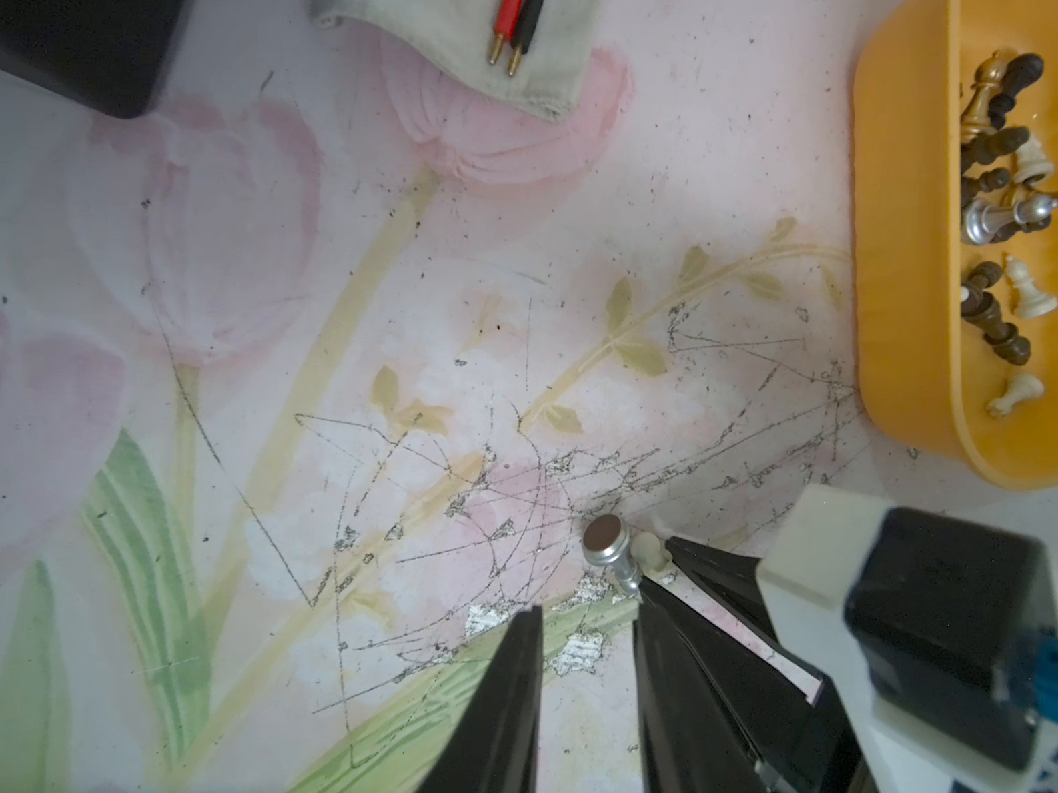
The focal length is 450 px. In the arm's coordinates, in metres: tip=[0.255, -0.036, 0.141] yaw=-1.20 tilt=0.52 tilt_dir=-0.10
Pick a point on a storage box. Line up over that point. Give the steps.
Storage box: at (901, 270)
Spot straight below the gripper: (524, 490)
Offset right in the image ≈ 0.178 m
Offset up in the image ≈ 0.099 m
Image right, in the arm's axes = (cos(yaw), sin(yaw)) = (cos(-1.20), sin(-1.20)) = (0.362, -0.932)
Image up, in the arm's axes = (-sin(yaw), cos(yaw)) = (0.932, 0.362)
Move = offset right * image right + offset up * image up = 0.178 * (0.362, -0.932) + 0.099 * (0.932, 0.362) = (0.157, -0.130) m
Goal = tip + move = (0.255, -0.036) + (0.157, -0.130) = (0.412, -0.166) m
Distance to move = sqrt(0.157^2 + (-0.130)^2) = 0.204 m
Lined up to begin with (within 0.02 m)? 0.204 >= 0.02, so no
